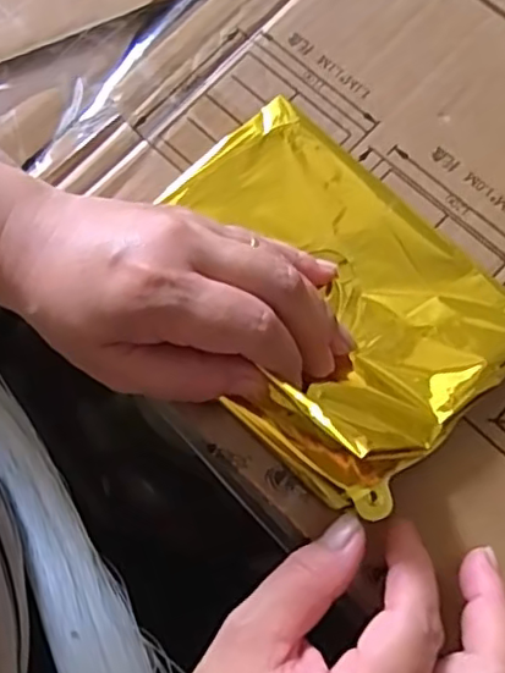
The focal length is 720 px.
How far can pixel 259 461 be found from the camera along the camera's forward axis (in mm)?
299

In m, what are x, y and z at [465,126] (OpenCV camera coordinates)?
(0.096, -0.099, 0.345)

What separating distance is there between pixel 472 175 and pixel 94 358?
0.194 m

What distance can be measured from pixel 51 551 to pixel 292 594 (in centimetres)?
25.1

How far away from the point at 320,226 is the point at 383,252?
0.094 ft

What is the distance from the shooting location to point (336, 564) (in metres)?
0.261

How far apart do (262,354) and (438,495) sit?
10.4 cm

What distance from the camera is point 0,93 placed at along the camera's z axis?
0.328 m

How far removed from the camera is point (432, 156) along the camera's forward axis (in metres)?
0.340

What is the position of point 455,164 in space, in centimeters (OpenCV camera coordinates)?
(9.0, -8.0, 34.0)

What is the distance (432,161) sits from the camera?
0.339 meters

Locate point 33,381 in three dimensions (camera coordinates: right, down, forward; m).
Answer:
(-0.309, 0.062, 0.965)

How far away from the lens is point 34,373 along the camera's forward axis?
96.1 centimetres

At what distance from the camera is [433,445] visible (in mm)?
294

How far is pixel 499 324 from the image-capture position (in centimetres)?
30.5

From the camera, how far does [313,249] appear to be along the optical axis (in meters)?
0.315
